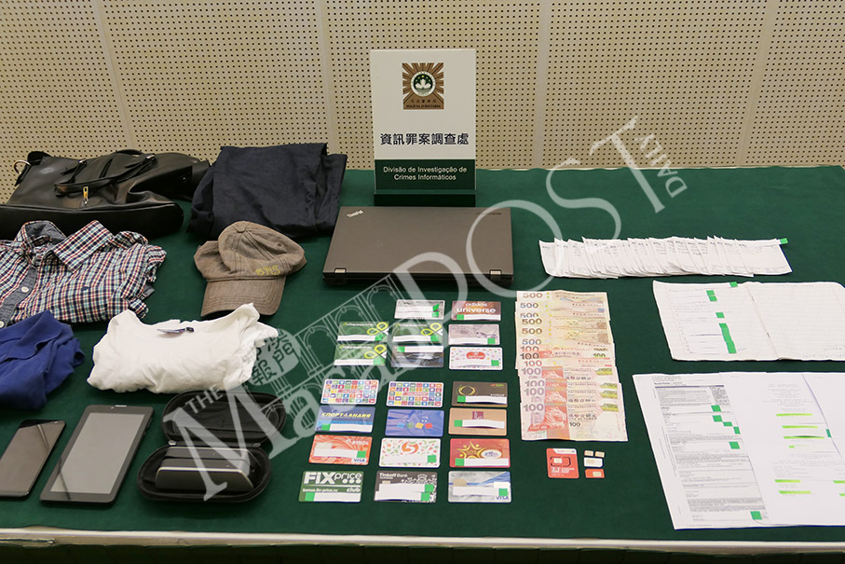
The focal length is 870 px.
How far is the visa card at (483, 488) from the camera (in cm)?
119.0
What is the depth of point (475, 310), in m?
1.51
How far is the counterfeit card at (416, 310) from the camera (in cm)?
151.6
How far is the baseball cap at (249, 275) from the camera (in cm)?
156.7
